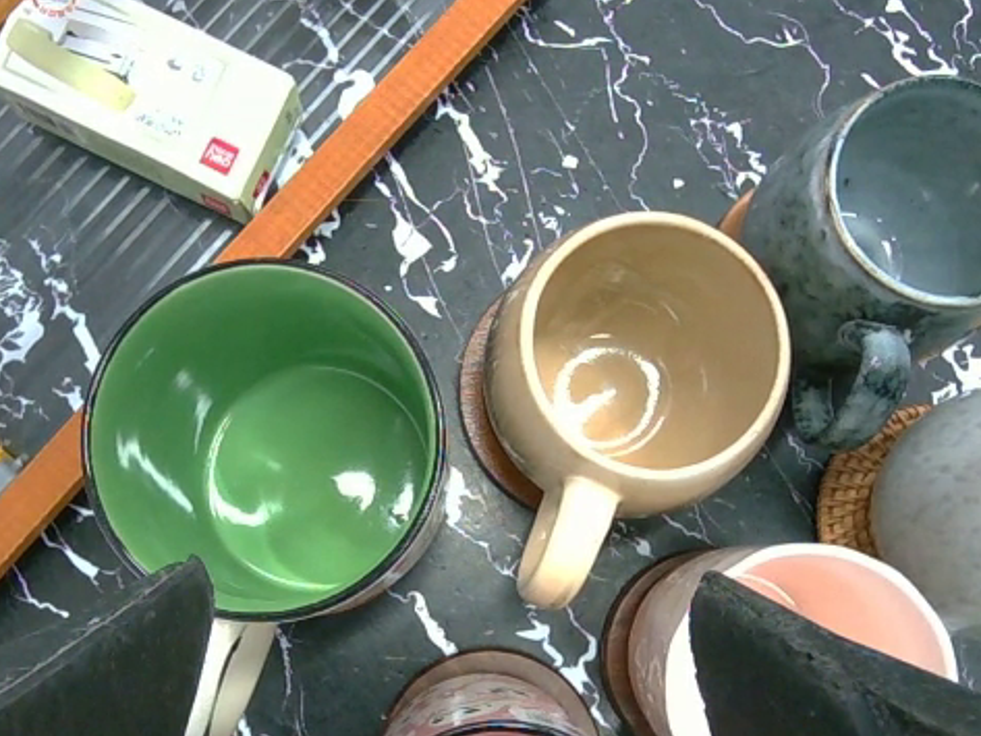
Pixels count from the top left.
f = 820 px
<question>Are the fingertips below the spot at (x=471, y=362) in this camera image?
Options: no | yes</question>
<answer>yes</answer>
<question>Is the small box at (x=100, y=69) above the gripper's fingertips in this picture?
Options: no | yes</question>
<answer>yes</answer>
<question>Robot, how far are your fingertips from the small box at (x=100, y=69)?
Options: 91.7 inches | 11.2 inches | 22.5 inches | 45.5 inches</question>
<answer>11.2 inches</answer>
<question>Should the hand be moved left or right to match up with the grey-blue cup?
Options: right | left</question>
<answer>right</answer>
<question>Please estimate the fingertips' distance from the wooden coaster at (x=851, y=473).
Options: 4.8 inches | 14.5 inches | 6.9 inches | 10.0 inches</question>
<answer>10.0 inches</answer>
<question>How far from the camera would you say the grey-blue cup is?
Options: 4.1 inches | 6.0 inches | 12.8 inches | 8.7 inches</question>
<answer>12.8 inches</answer>
